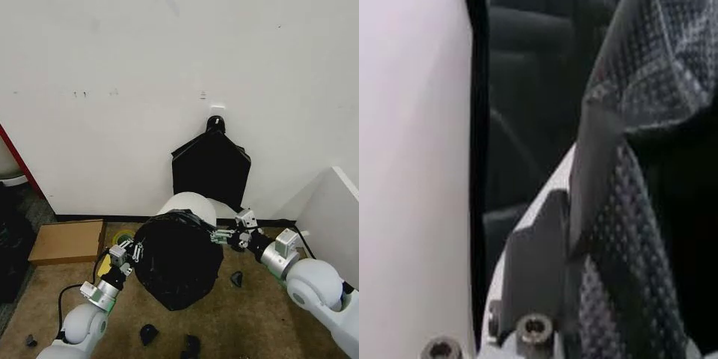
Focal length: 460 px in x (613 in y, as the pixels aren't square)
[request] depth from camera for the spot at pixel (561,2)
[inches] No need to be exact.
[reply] Around 16 inches.
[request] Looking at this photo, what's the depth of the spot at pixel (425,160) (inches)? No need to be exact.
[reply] About 16 inches from the camera.
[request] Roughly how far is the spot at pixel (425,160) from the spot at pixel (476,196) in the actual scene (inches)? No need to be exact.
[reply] ~2 inches
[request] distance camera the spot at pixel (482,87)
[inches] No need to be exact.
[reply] 15 inches.
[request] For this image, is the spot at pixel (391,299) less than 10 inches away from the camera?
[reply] nope
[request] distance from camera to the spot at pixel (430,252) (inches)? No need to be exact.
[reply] Depth: 16 inches.
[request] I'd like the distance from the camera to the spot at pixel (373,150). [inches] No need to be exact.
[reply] 15 inches.
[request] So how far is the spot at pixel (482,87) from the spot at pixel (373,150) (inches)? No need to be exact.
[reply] Just about 4 inches.
